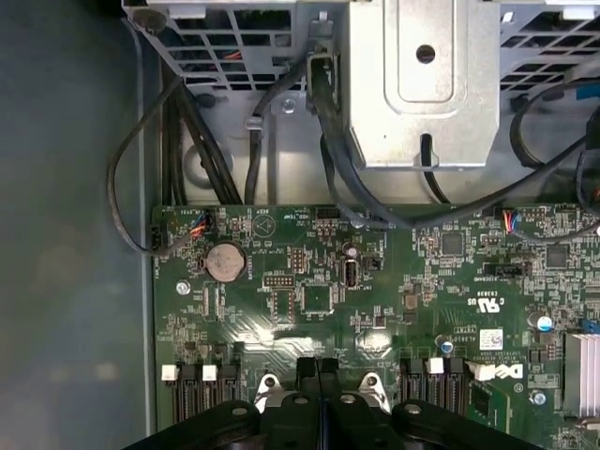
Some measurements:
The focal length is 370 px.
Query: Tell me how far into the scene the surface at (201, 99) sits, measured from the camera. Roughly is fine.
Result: 0.21 m
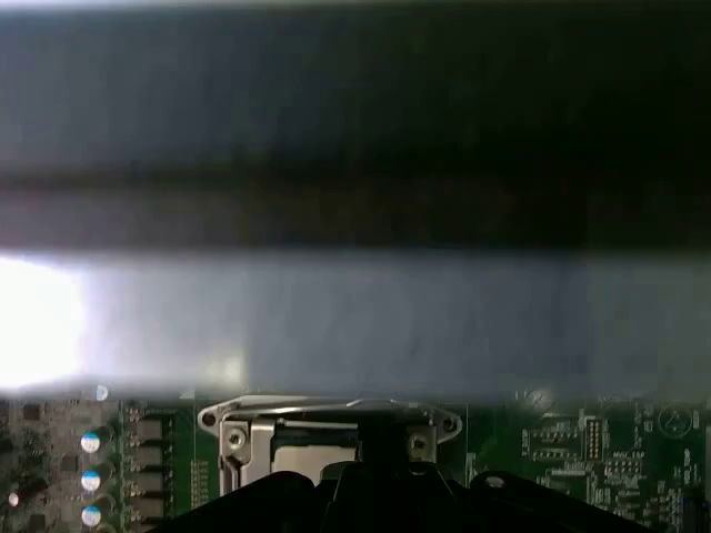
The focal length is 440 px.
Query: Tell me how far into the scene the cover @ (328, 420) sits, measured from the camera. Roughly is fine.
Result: 0.17 m
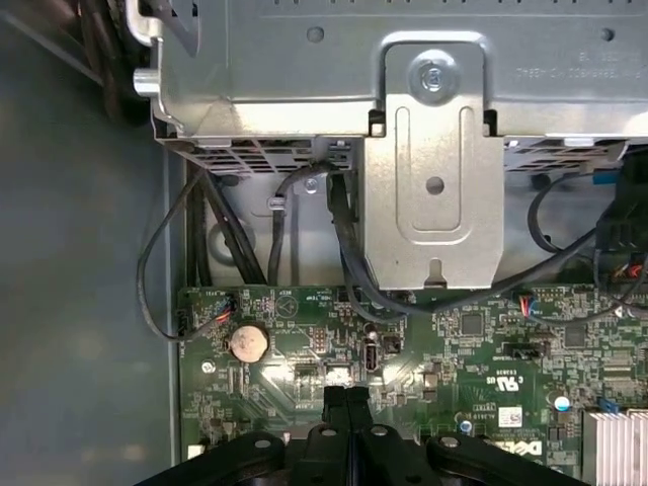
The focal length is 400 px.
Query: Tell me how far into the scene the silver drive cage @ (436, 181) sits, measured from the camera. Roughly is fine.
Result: 0.14 m
